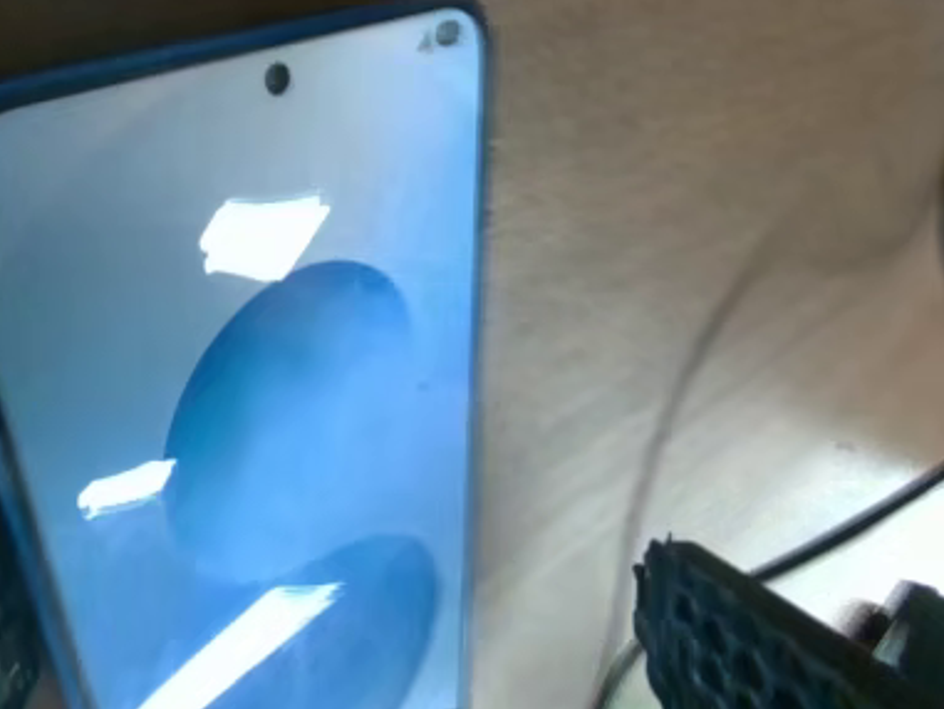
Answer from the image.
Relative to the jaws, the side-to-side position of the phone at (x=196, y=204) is 0.6 inches to the left.
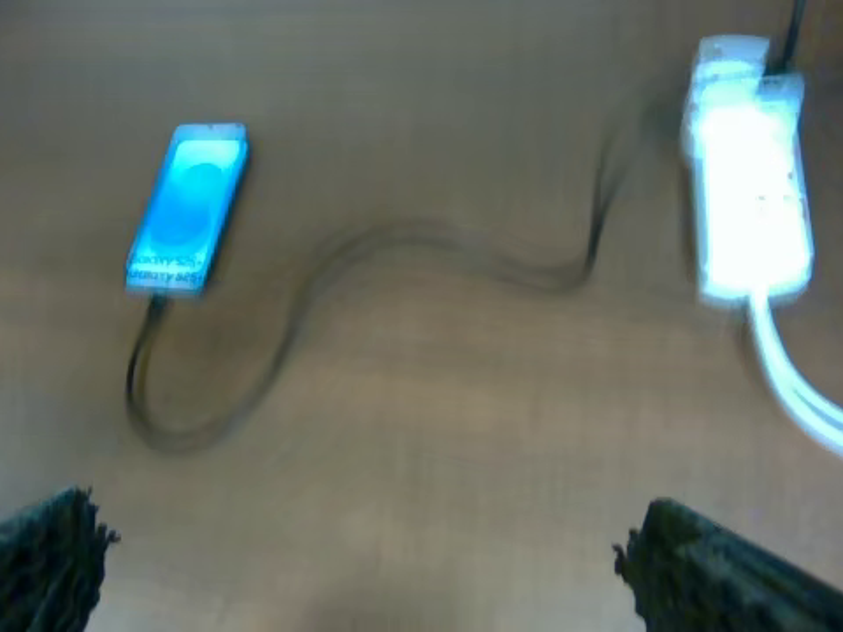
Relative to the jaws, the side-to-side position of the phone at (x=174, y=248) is 6.6 inches to the left.
